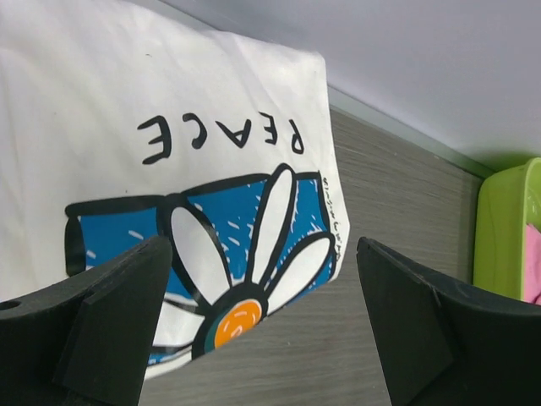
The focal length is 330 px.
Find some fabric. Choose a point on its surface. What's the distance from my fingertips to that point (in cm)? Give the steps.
Where the fingertips would meet: pixel (263, 245), depth ≈ 14.9 cm
Fabric: pixel (147, 126), depth ≈ 17.7 cm
Ahead = object depth - fingertip depth = 17.7 - 14.9 = 2.8 cm
Right of the fingertips ≈ -6.3 cm
Down from the fingertips ≈ -6.0 cm
Straight-line distance = √(ahead² + right² + down²) = √(2.8² + (-6.3)² + (-6.0)²) = 9.1 cm
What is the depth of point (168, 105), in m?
0.187
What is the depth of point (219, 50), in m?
0.222
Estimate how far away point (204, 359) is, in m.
0.292
